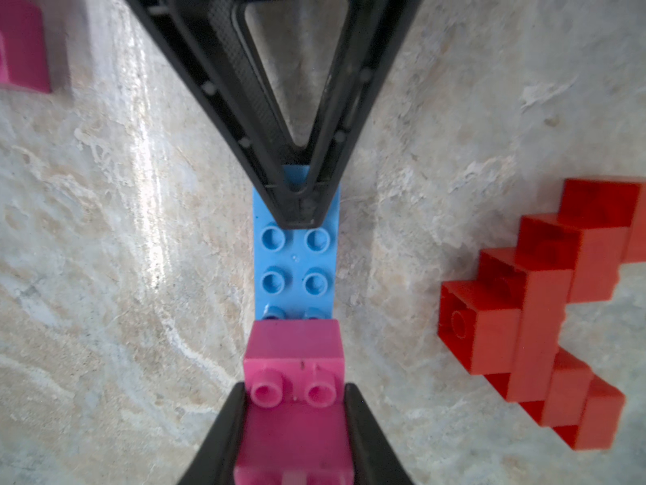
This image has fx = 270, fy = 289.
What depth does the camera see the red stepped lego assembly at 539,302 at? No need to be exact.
It's roughly 5 inches from the lens.
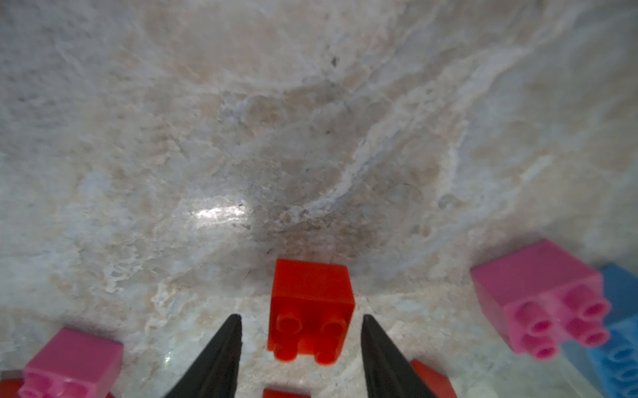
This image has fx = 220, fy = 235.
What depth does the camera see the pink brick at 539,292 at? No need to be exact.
It's roughly 3 inches from the lens.
